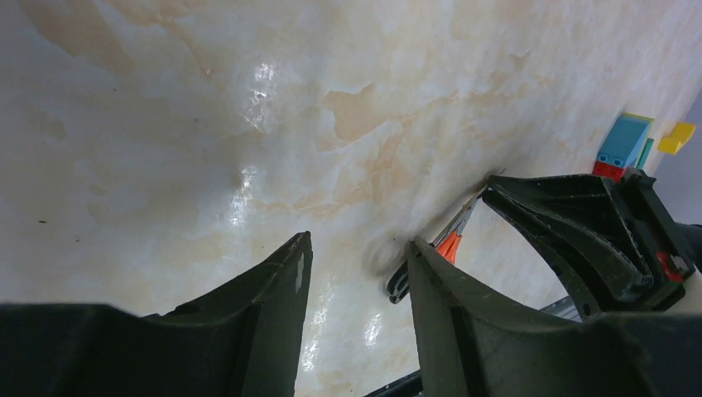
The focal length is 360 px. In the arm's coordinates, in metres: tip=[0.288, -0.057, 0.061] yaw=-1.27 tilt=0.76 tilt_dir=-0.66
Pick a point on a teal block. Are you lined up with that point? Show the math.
Teal block: pixel (620, 149)
Where the gripper would land if it went straight down: (297, 201)
Error right in the picture ≈ 0.423 m
Error up in the picture ≈ -0.051 m (as if seen from straight overhead; perspective puts the point's pixel above the landing spot)
Picture right, in the arm's axes = (cos(yaw), sin(yaw)) = (cos(-1.27), sin(-1.27)) = (0.296, -0.955)
Picture up, in the arm's axes = (-sin(yaw), cos(yaw)) = (0.955, 0.296)
Move = error right · picture right + error up · picture up = 0.423 · (0.296, -0.955) + (-0.051) · (0.955, 0.296) = (0.077, -0.419) m
Target = tip + move = (0.288, -0.057) + (0.077, -0.419) = (0.365, -0.476) m
Length of the move = √(0.077² + (-0.419)²) = 0.426 m
Lined up (within 0.02 m)? 0.426 ≥ 0.02, so no
